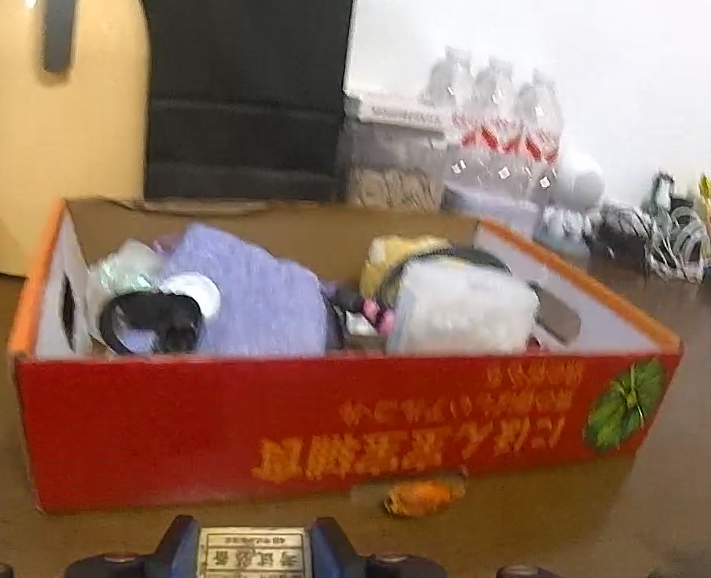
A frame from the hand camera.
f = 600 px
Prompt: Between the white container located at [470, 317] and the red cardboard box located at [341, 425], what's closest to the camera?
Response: The red cardboard box

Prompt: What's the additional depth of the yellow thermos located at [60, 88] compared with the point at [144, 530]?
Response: Approximately 159 mm

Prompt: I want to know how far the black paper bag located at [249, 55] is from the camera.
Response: Approximately 540 mm

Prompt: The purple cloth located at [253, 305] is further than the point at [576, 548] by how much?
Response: Approximately 59 mm

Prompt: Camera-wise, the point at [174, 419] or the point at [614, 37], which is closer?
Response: The point at [174, 419]

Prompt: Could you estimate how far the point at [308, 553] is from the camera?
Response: Approximately 131 mm

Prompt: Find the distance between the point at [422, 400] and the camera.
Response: Approximately 239 mm

